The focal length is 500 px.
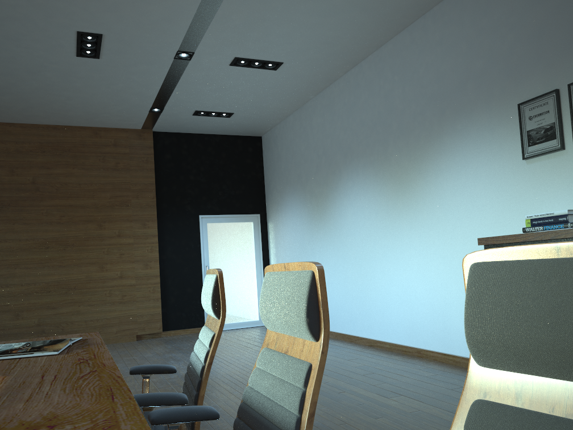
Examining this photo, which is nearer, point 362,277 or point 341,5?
point 341,5

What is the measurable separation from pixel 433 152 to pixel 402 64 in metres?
1.19

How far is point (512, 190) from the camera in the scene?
443 cm

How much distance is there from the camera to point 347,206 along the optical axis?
7.05 metres

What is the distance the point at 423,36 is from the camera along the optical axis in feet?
18.1

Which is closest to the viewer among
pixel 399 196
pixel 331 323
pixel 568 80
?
pixel 568 80

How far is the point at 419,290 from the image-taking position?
5619 mm

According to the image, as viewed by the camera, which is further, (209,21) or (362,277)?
(362,277)

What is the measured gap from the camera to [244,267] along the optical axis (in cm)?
963

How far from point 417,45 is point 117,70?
3.67 metres

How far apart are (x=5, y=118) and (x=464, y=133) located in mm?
6884

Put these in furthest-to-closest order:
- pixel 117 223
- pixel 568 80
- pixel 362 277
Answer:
1. pixel 117 223
2. pixel 362 277
3. pixel 568 80

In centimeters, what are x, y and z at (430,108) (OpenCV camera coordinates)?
(154, -113, 542)

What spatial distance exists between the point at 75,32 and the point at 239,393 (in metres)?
4.07

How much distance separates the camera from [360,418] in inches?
139

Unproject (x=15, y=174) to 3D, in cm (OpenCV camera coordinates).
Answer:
(-438, -65, 818)

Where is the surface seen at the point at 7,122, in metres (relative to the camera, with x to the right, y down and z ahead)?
(-4.51, -1.49, 8.22)

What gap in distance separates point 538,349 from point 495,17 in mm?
4572

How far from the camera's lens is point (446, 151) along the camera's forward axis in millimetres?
5200

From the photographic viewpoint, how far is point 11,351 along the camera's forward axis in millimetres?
2204

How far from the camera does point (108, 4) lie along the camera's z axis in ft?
16.1

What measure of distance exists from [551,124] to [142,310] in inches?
274

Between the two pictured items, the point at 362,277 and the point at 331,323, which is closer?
the point at 362,277
